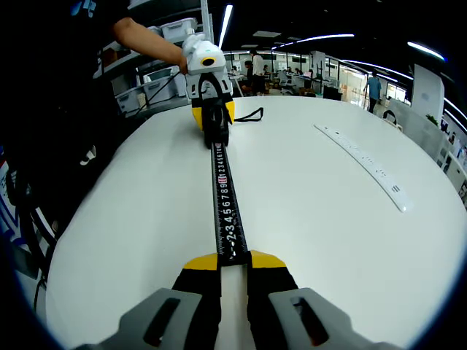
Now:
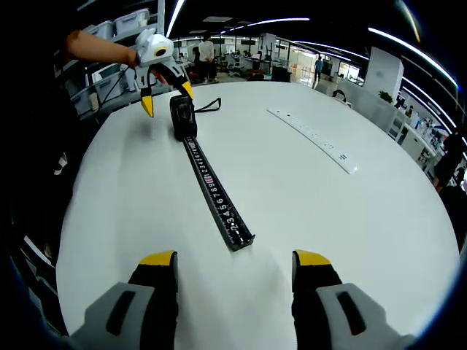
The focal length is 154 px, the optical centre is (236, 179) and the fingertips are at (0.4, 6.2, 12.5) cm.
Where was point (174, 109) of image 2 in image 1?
[204, 110]
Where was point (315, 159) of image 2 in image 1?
[364, 188]
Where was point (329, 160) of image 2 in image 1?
[379, 190]
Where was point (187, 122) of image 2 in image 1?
[218, 127]
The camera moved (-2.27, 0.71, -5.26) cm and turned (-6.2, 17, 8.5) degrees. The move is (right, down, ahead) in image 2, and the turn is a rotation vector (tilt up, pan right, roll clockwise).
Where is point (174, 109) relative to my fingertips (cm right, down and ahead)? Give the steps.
In image 1: (204, 110)
Lens distortion: too large to triangulate
Estimated depth: about 25.9 cm
Right of the camera: about -12.1 cm
Down from the camera: about -13.7 cm
Offset = (right, down, depth) - fingertips = (-12.1, -13.7, 25.9) - (0.4, 6.2, 12.5) = (-12.5, -19.9, 13.4) cm
Between the fingers? no
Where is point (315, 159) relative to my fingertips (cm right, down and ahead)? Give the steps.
In image 1: (364, 188)
Lens distortion: too large to triangulate
Estimated depth: about 26.8 cm
Right of the camera: about 15.2 cm
Down from the camera: about -3.9 cm
Offset = (right, down, depth) - fingertips = (15.2, -3.9, 26.8) - (0.4, 6.2, 12.5) = (14.8, -10.1, 14.3) cm
Between the fingers? no
